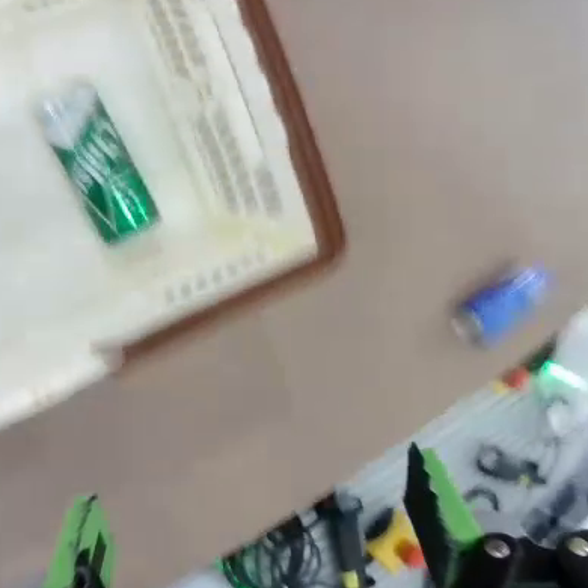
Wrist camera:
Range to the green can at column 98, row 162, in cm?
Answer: 39.4 centimetres
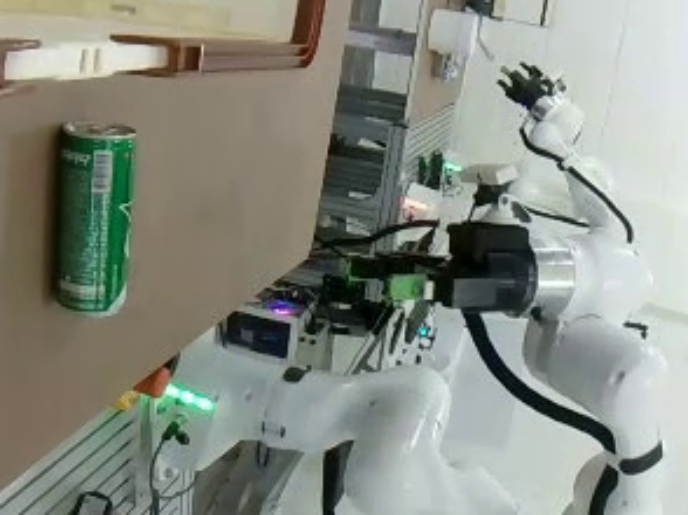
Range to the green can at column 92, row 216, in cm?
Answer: 56.9 centimetres
